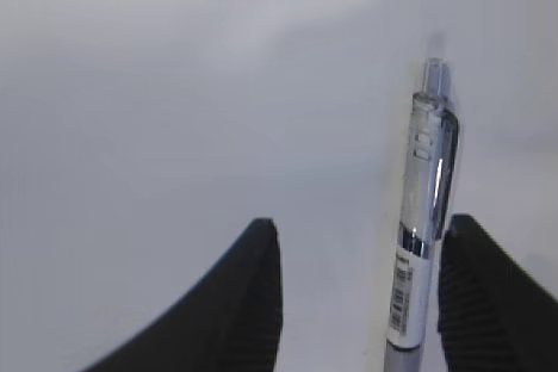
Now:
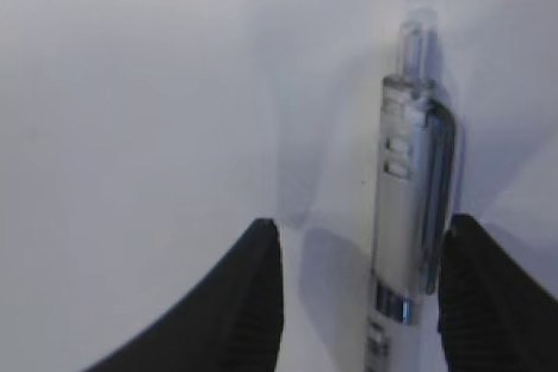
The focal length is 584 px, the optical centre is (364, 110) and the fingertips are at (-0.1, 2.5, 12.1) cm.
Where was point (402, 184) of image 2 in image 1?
[424, 163]
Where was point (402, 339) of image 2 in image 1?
[420, 268]
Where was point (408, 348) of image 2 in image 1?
[423, 275]
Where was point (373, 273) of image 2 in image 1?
[401, 224]
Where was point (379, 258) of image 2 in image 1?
[405, 213]
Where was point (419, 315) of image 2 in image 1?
[430, 253]
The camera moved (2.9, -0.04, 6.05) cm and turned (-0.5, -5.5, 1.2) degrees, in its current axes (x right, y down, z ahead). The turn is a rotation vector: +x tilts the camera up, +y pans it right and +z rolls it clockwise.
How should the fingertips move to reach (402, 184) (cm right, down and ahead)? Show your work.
In image 1: (424, 163)
Lens distortion: small
With the camera's turn undone = (424, 163) rotated by (0.5, 5.5, -1.2) degrees = (482, 157)
Parallax in x = 482 - 402 = 80 px
Pixels from centre = 482 - 364 = 118 px
Depth = (focal length * move right - pixels from centre * move ahead) / parallax = (584 * 2.9 - 118 * 6.05) / 80 = (1693.6 - 713.9) / 80 = 979.7 / 80 = 12.2 cm
Right of the camera = (x - centre x) * depth / focal length = (402 - 364) * 12.2 / 584 = 0.8 cm
Down from the camera = (y - centre y) * depth / focal length = (184 - 110) * 12.2 / 584 = 1.5 cm
Offset = (right, down, depth) - fingertips = (0.8, 1.5, 12.2) - (-0.1, 2.5, 12.1) = (0.9, -1.0, 0.1) cm
Between the fingers? yes
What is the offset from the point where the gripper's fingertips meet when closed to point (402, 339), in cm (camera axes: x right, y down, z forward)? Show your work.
In image 1: (420, 268)
Lens distortion: small
With the camera's turn undone = (420, 268) rotated by (0.5, 5.5, -1.2) degrees = (480, 263)
Parallax in x = 480 - 402 = 78 px
Pixels from centre = 480 - 364 = 116 px
Depth = (focal length * move right - pixels from centre * move ahead) / parallax = (584 * 2.9 - 116 * 6.05) / 78 = (1693.6 - 701.8) / 78 = 991.8 / 78 = 12.7 cm
Right of the camera = (x - centre x) * depth / focal length = (402 - 364) * 12.7 / 584 = 0.8 cm
Down from the camera = (y - centre y) * depth / focal length = (339 - 110) * 12.7 / 584 = 5.0 cm
Offset = (right, down, depth) - fingertips = (0.8, 5.0, 12.7) - (-0.1, 2.5, 12.1) = (0.9, 2.5, 0.6) cm
Between the fingers? no
